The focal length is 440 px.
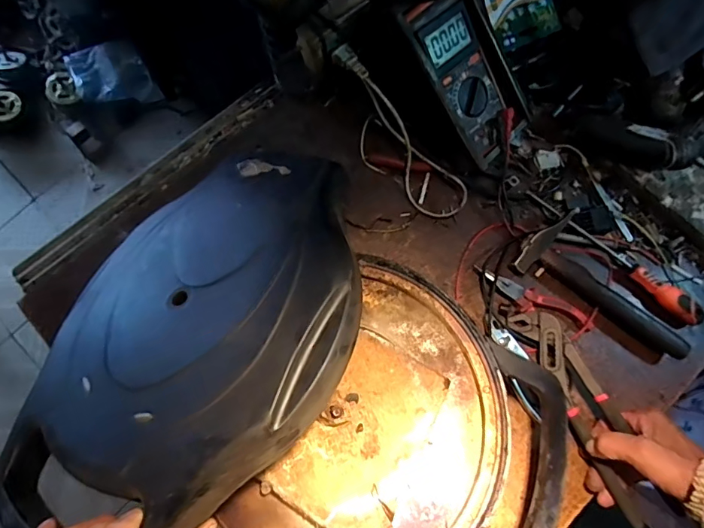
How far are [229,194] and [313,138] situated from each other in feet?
0.532

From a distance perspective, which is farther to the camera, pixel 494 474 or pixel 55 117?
pixel 55 117

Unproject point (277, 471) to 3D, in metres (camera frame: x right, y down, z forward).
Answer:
(-0.065, 0.180, 0.383)

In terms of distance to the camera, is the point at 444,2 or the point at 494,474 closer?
the point at 494,474

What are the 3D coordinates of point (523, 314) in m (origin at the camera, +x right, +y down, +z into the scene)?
(0.195, 0.057, 0.515)

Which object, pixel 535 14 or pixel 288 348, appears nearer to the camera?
pixel 288 348

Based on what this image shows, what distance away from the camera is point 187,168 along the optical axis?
56.7cm

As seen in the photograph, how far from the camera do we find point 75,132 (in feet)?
4.402

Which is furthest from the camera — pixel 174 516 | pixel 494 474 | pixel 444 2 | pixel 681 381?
pixel 681 381

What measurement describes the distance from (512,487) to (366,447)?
19.6cm

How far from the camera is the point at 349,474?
389 millimetres

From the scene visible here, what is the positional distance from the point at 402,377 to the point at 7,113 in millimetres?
1513

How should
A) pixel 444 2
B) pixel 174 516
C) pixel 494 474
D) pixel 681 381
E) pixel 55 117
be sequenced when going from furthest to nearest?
pixel 55 117 → pixel 681 381 → pixel 444 2 → pixel 494 474 → pixel 174 516

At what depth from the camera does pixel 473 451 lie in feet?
1.327

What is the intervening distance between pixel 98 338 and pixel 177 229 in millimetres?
129

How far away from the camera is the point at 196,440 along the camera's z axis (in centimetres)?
31.9

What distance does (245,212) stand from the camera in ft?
1.434

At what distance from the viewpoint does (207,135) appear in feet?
1.886

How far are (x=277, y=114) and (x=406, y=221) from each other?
221 mm

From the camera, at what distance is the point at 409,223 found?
21.55 inches

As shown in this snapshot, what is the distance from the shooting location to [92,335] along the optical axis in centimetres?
40.5

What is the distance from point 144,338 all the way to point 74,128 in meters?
1.266

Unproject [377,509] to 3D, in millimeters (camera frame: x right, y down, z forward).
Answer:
(21, 207, 375)
